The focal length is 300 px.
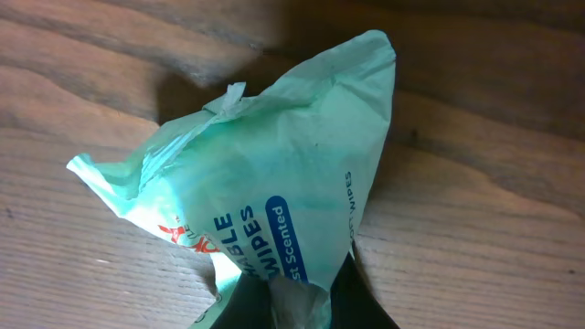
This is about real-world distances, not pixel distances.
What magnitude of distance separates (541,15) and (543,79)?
0.052 feet

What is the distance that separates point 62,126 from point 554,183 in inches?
6.11

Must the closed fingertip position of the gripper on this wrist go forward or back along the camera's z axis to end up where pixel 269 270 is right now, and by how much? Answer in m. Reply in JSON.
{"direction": "back", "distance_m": 0.026}

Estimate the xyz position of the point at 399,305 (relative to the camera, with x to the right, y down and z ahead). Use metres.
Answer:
(0.043, 0.055, 0.114)

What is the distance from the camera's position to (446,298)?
0.363 feet

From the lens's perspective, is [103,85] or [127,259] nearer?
[103,85]

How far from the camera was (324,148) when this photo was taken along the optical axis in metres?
0.07

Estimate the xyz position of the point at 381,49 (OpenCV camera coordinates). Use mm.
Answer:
(24, -29, 76)

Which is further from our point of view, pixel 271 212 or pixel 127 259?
pixel 127 259

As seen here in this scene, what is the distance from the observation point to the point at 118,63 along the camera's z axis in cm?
8.6

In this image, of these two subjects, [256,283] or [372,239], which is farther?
[372,239]

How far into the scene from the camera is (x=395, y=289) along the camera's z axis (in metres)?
0.11

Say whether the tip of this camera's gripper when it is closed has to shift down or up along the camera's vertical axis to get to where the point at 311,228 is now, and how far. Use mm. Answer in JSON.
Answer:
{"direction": "up", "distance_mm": 20}

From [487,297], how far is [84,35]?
159 mm

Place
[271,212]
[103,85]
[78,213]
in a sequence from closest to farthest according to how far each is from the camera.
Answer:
[271,212]
[103,85]
[78,213]

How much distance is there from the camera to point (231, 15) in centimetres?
7.8

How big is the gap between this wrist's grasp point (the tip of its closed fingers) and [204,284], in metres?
0.04

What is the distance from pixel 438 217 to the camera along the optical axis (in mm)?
97

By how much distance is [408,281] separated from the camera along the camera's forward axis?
0.11 meters

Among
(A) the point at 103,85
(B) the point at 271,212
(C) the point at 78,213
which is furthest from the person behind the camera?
(C) the point at 78,213

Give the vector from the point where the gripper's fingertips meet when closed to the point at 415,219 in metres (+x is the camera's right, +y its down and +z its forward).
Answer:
(0.042, -0.016, 0.003)

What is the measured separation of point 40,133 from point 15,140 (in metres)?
0.01

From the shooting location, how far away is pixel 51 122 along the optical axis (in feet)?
0.31

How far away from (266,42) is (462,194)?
0.07 meters

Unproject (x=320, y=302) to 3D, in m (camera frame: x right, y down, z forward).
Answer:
(0.007, 0.032, 0.068)

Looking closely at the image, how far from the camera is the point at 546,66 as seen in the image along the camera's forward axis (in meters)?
0.08

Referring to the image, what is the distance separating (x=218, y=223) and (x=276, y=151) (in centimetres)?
2.1
